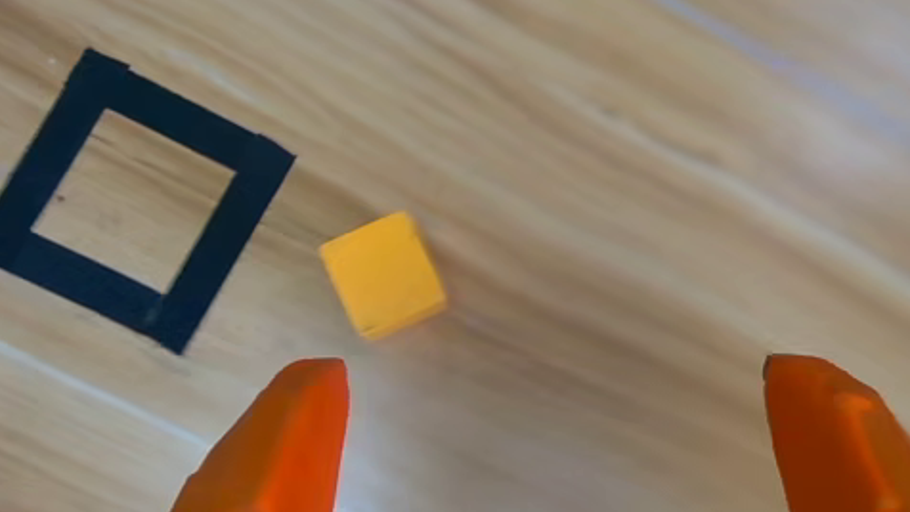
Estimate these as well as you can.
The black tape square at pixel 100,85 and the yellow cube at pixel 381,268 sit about 0.157 metres from each other.
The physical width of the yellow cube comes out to 0.039 metres.
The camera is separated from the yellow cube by 0.300 metres.
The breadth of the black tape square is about 0.100 metres.
